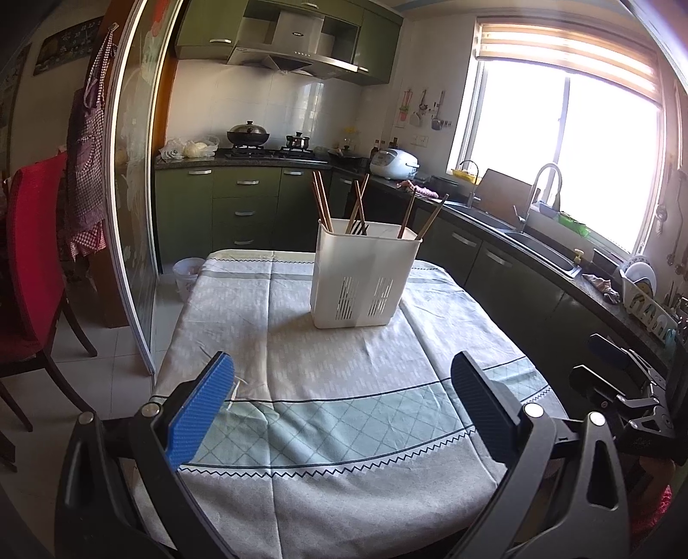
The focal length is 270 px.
Along the camera's depth axis, how much farther is the surface at 357,65 than the surface at 413,388?
Options: 2.25 m | 1.25 m
1.25 m
Give me the depth of the surface at 179,290.
Options: 1.39 m | 0.97 m | 0.68 m | 0.47 m
1.39 m
checking depth order, the surface at 225,264 or the surface at 409,363 nearer the camera?
Options: the surface at 409,363 | the surface at 225,264
the surface at 409,363
What's the z-distance of the surface at 400,58 from the camera?
Options: 0.74 m | 0.34 m | 1.63 m
1.63 m
what is distance between the surface at 225,264 and the surface at 409,363
Options: 0.19 m | 0.84 m | 1.76 m | 0.40 m
0.40 m
Is distance camera to the surface at 281,60 smaller than 0.7 m?
Options: Yes | No
No
What is the distance between the surface at 400,58 and the surface at 281,60, measured point to point?
Options: 0.49 m | 1.02 m | 2.13 m
1.02 m
